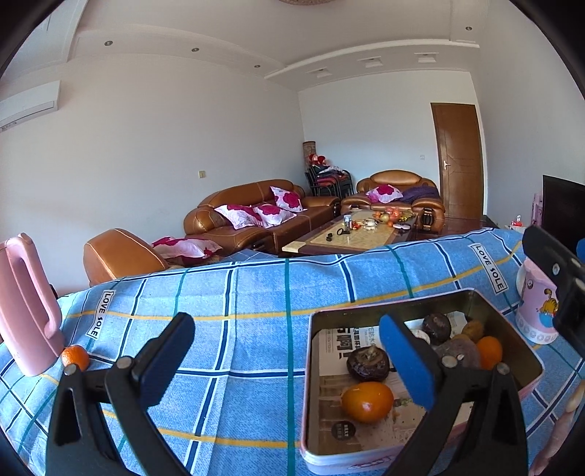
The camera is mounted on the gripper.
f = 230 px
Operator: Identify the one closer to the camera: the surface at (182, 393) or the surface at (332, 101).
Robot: surface at (182, 393)
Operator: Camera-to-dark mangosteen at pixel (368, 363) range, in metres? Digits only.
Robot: 0.17
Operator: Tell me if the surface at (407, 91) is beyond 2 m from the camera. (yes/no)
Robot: Yes
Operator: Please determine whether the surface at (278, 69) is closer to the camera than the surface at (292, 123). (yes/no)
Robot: Yes
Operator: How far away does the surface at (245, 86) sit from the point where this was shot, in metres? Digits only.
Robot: 2.85
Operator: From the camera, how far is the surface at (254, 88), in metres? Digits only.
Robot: 3.00
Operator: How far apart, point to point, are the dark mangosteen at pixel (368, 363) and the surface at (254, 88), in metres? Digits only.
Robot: 4.02
